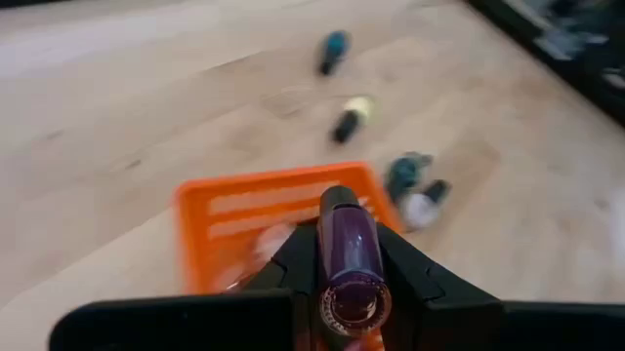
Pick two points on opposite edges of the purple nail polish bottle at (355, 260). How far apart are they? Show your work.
True span ≈ 1.4 cm
Edges: (321, 262), (382, 260)
Span in pixels = sqrt((382 - 321)^2 + (262 - 260)^2) = 61 px
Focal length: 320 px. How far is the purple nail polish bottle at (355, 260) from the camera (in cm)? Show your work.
Depth = focal length * true span / span in pixels = 320 * 1.4 / 61 = 7.3 cm
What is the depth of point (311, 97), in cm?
29.4
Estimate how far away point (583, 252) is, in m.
0.302
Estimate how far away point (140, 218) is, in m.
0.191
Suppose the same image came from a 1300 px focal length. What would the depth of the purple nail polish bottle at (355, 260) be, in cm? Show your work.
Depth = focal length * true span / span in pixels = 1300 * 1.4 / 61 = 29.8 cm
